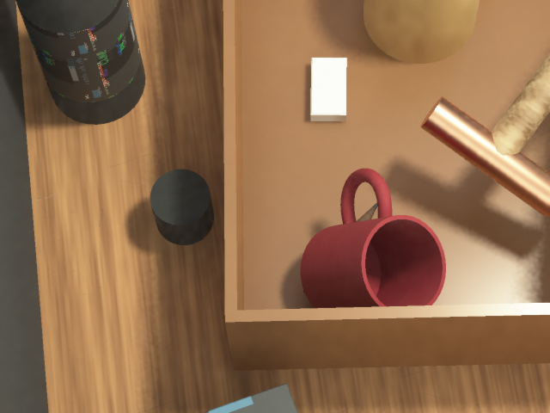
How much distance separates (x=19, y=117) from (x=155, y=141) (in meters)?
0.106

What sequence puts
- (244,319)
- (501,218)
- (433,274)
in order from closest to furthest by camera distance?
1. (244,319)
2. (433,274)
3. (501,218)

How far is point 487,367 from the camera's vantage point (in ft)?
3.545

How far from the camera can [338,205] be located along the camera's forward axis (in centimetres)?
112.7

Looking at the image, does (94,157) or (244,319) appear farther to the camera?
(94,157)

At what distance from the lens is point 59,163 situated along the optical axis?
3.766ft

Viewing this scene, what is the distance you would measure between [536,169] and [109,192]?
32.5cm

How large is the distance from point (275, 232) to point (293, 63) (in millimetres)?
143

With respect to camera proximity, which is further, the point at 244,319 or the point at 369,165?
the point at 369,165

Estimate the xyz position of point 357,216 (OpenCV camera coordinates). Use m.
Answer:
(0.063, 0.007, 1.123)

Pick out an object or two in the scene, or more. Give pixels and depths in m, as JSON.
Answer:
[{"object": "mug", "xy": [389, 258], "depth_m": 1.086}]

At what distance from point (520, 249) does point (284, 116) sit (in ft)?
0.683

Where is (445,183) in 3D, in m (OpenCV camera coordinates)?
(0.130, -0.017, 1.131)

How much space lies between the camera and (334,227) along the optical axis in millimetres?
1067

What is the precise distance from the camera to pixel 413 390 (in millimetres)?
1076

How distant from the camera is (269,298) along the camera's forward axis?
1.101 metres

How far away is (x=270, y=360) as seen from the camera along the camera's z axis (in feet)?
3.476

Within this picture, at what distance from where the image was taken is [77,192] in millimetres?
1139
